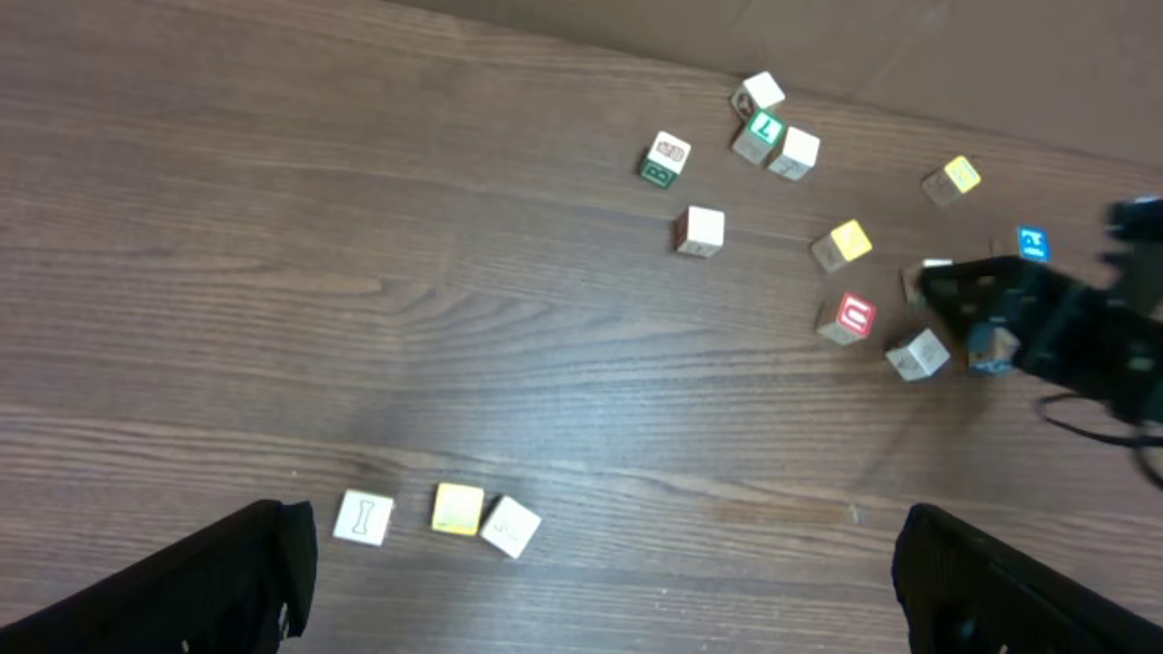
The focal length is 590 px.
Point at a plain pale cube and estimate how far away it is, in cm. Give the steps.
Pixel: (511, 525)
Edges: (497, 546), (522, 508)
Apparent size = sqrt((522 - 497)^2 + (546 - 508)^2) = 45 px
Actual size: about 2.9 cm
Depth = focal length * actual size / apparent size = 590 * 2.9 / 45 = 38.0 cm
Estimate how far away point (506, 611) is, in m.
0.405
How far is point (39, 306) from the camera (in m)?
0.394
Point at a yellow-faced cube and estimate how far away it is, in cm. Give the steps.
Pixel: (458, 498)
Edges: (453, 533), (461, 485)
Apparent size = sqrt((461 - 453)^2 + (533 - 485)^2) = 49 px
Actual size: about 3.1 cm
Depth = focal length * actual size / apparent size = 590 * 3.1 / 49 = 37.3 cm
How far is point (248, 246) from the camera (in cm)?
43.2
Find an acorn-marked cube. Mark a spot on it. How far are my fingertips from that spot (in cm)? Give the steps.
Where the fingertips would meet: at (577, 537), depth: about 9.5 cm
Acorn-marked cube: at (667, 155), depth: about 48.8 cm
Ahead = object depth - fingertip depth = 48.8 - 9.5 = 39.3 cm
Right of the fingertips: about 7.1 cm
Down from the fingertips: about -17.7 cm
Straight-line distance = sqrt(ahead^2 + right^2 + down^2) = sqrt(39.3^2 + 7.1^2 + (-17.7)^2) = 43.7 cm
